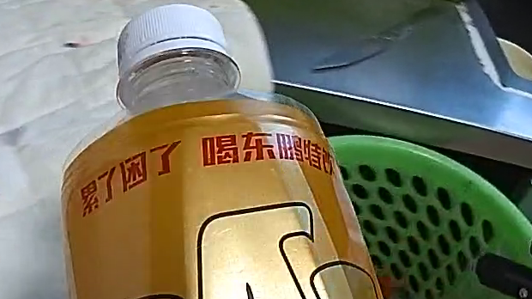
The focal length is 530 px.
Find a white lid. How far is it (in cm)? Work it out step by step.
Pixel: (175, 27)
Opposite edges: (117, 47), (219, 24)
Size in the image = sqrt((219 - 117)^2 + (47 - 24)^2) = 105 px
Real size: about 2.4 cm
Distance = focal length * real size / size in the image = 530 * 2.4 / 105 = 12.1 cm
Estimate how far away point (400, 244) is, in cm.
45.6
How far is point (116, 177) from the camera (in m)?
0.091
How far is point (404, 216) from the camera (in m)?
0.445
